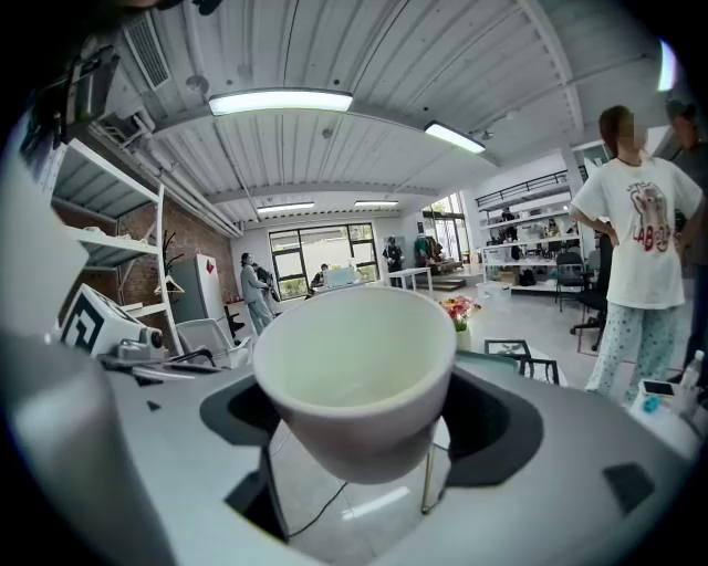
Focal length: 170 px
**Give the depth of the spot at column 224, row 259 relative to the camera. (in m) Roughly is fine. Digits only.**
3.5

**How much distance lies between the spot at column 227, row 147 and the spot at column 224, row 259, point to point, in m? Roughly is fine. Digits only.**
2.8

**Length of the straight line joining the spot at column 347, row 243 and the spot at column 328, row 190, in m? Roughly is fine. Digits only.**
2.2

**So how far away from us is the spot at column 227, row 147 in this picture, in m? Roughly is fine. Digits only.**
1.5

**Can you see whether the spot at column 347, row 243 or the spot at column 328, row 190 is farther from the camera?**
spot at column 347, row 243

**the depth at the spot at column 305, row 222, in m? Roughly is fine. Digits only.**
4.7

